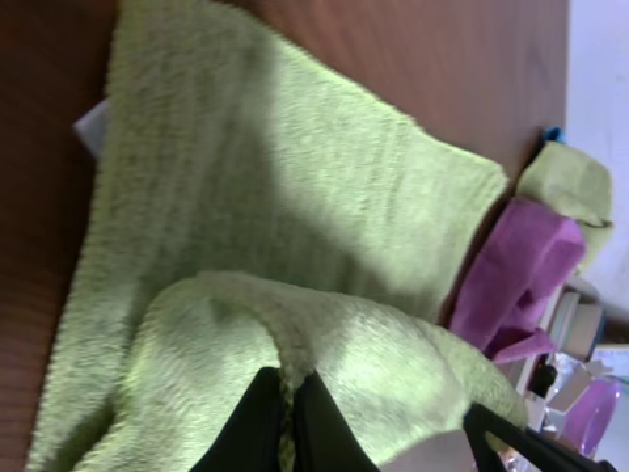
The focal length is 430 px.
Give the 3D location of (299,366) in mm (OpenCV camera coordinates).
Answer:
(-3, 27, 88)

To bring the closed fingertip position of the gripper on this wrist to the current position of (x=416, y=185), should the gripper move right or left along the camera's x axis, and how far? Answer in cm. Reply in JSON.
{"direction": "right", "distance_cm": 6.4}

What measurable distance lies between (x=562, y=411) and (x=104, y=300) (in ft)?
4.671

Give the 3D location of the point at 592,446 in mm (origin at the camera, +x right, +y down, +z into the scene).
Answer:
(1021, 775, 1629)

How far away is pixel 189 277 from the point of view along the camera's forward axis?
0.129 metres

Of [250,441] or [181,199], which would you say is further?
[181,199]

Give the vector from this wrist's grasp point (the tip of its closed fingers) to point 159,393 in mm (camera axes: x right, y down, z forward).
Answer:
(-38, 13, 29)

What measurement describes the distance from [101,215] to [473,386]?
252 mm

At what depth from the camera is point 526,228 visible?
1.322ft

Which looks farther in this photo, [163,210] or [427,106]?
[427,106]

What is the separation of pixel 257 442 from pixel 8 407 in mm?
80

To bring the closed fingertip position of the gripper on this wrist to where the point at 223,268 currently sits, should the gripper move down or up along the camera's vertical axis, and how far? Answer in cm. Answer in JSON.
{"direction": "up", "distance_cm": 2.3}

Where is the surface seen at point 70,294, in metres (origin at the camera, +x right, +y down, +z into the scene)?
(-0.062, 0.015, 0.103)

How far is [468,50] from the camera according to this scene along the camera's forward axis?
0.264 metres

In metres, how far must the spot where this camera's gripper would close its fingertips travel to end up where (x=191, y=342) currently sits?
0.042

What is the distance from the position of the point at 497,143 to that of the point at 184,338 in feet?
1.081

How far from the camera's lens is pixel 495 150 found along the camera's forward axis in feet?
1.216

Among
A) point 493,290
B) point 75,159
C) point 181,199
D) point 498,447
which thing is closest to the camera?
point 75,159

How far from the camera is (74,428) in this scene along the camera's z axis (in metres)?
0.113

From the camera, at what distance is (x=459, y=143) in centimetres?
29.8

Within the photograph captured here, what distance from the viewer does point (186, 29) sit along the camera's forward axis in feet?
0.355

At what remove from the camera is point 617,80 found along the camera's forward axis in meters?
0.531

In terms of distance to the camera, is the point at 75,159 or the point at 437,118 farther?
the point at 437,118

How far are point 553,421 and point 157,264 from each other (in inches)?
61.23

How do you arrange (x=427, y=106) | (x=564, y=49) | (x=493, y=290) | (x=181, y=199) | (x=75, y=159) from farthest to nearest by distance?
1. (x=564, y=49)
2. (x=493, y=290)
3. (x=427, y=106)
4. (x=181, y=199)
5. (x=75, y=159)

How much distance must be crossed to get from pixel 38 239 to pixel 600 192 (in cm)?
57.9

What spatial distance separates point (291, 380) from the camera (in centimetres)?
8.3
